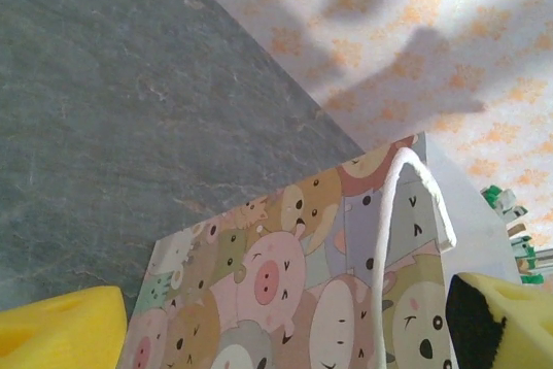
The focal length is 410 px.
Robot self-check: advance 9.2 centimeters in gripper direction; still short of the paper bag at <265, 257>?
yep
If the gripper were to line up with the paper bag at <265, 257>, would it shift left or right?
Pretty sure it's left.
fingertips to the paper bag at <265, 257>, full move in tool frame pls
It's 1.2 centimeters to the left, 10.5 centimeters down and 13.2 centimeters forward in the gripper's frame.
